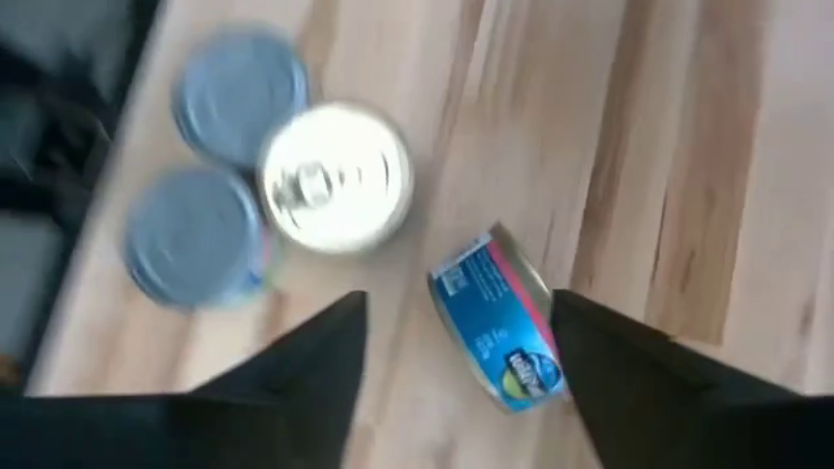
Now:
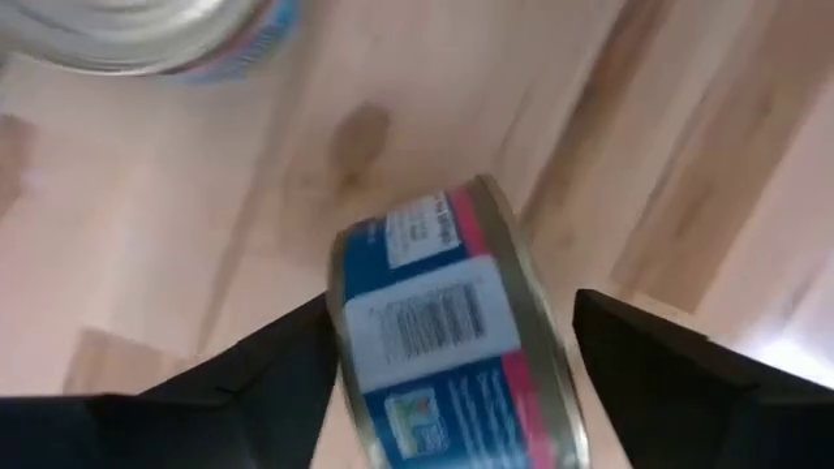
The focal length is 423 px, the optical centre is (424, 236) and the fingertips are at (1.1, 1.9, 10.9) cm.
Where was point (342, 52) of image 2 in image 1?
[440, 223]
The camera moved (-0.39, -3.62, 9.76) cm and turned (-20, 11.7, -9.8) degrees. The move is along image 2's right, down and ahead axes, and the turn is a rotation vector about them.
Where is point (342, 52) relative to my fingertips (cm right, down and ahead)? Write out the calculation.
Same point in image 1: (440, 223)
Lens distortion: small, but there's too little parallax to triangulate reliably
Depth ≈ 14.1 cm
Right of the camera = (x - centre x) * depth / focal length = (342 - 424) * 14.1 / 423 = -2.7 cm
Down from the camera = (y - centre y) * depth / focal length = (52 - 236) * 14.1 / 423 = -6.1 cm
Offset = (right, down, depth) - fingertips = (-2.7, -6.1, 14.1) - (1.1, 1.9, 10.9) = (-3.8, -8.0, 3.2) cm
If I closed now, would that point be between the fingertips? no
